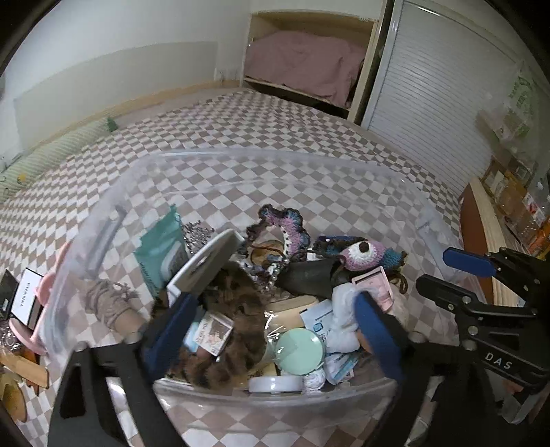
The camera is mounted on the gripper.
The distance between the lens and pixel (309, 338) is 19 cm.
By my estimate, pixel (356, 208) is 51 cm from the camera.
In the real scene, pixel (217, 335) and pixel (356, 208) are separated by 45 cm, point to point.
Measured point to point, pixel (126, 149) and pixel (199, 288) are 70 cm apart.
For pixel (126, 149) versus pixel (290, 329), the deeper object is pixel (126, 149).
The depth of pixel (217, 335) is 19 cm.
Between pixel (199, 288) and pixel (158, 262), the one that lies farther from the camera is pixel (158, 262).
